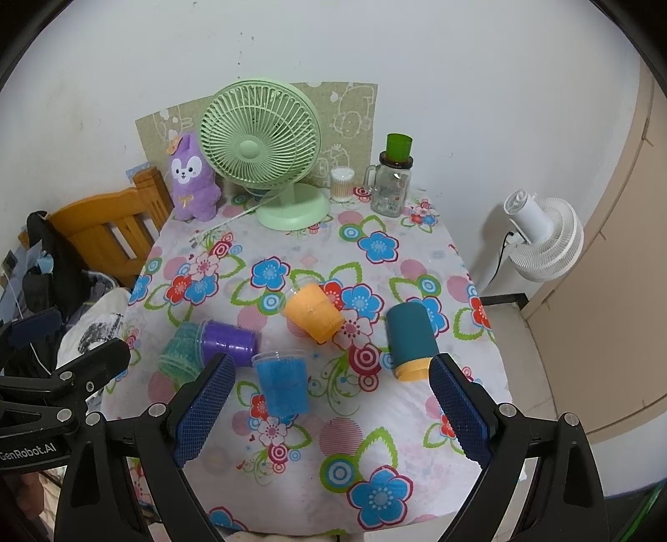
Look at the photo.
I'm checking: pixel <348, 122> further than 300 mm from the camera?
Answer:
Yep
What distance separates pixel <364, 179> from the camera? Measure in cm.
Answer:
Depth: 64.3 cm.
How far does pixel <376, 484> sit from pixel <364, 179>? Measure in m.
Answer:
My estimate is 0.666 m.
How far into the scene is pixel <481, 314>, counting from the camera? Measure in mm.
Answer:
Maybe 411 mm.
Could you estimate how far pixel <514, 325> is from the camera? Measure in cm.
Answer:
119.2 cm, roughly.
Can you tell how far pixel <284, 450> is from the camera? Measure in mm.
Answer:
About 285 mm.
